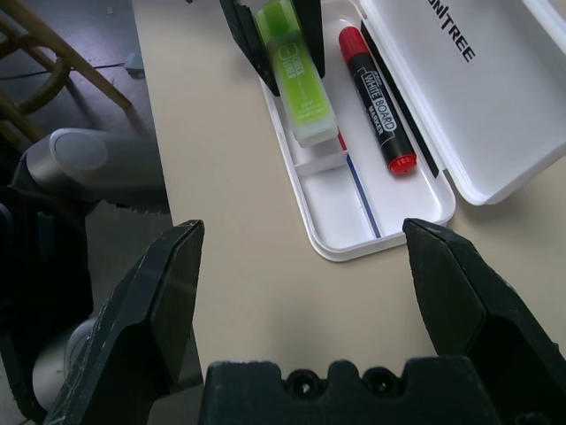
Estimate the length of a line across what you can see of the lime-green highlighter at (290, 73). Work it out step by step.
True size ≈ 2.5 cm
Edges: (276, 79), (314, 65)
Size in the image = √((314 − 276)² + (79 − 65)²) = 40 px
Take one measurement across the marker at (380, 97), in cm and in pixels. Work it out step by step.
True size ≈ 1.7 cm
Edges: (364, 105), (389, 94)
Size in the image = √((389 − 364)² + (105 − 94)²) = 27 px
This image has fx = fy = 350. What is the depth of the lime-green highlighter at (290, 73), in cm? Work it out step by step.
Depth = focal length × true size ÷ size in the image = 350 × 2.5 ÷ 40 = 21.9 cm
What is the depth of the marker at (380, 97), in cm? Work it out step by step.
Depth = focal length × true size ÷ size in the image = 350 × 1.7 ÷ 27 = 22.0 cm
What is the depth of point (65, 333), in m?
0.334
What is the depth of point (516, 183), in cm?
16.3
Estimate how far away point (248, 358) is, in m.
0.197
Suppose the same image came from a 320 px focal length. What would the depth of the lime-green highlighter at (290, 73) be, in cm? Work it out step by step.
Depth = focal length × true size ÷ size in the image = 320 × 2.5 ÷ 40 = 20.0 cm
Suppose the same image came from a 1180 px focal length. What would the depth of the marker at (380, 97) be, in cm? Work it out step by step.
Depth = focal length × true size ÷ size in the image = 1180 × 1.7 ÷ 27 = 74.3 cm
